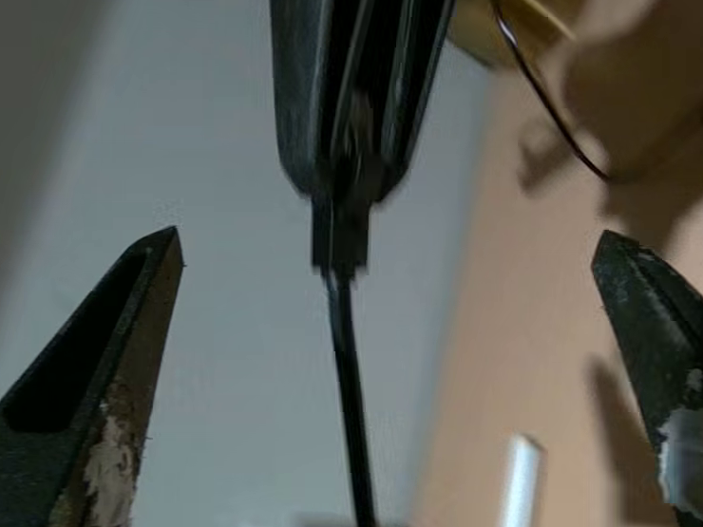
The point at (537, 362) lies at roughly fifty-one centimetres from the camera.
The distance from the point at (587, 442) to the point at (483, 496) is eleven centimetres.
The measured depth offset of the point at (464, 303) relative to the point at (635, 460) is twenty centimetres.
